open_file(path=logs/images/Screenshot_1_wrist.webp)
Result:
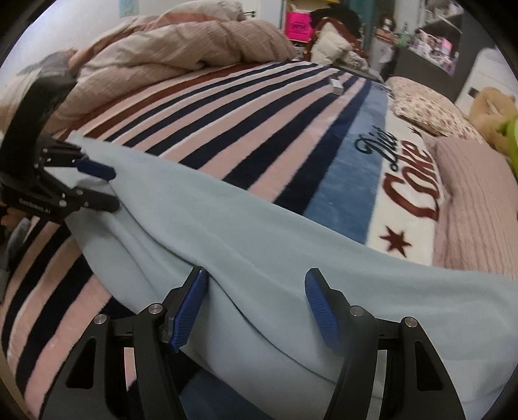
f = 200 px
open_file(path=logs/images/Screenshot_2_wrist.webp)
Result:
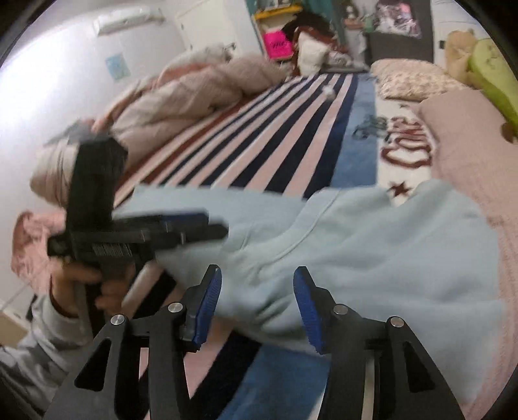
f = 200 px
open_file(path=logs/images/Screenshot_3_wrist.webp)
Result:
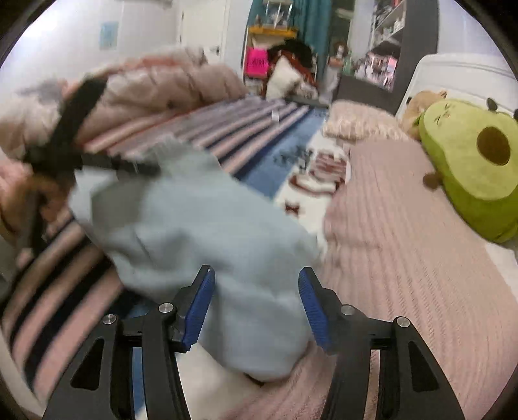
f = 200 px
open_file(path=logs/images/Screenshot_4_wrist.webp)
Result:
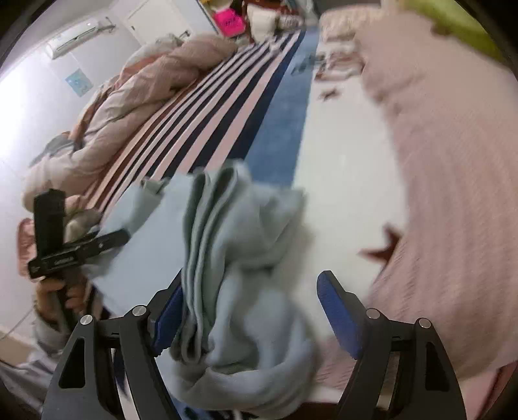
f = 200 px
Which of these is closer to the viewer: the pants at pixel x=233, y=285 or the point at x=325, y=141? the pants at pixel x=233, y=285
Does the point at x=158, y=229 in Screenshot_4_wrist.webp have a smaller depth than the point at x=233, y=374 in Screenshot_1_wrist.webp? no
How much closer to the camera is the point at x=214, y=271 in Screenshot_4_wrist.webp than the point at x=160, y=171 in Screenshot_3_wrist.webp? 12.4 centimeters
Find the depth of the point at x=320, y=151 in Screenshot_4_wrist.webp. approximately 18.8 centimeters
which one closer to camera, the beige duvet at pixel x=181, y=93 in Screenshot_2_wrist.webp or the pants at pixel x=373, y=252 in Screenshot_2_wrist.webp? the pants
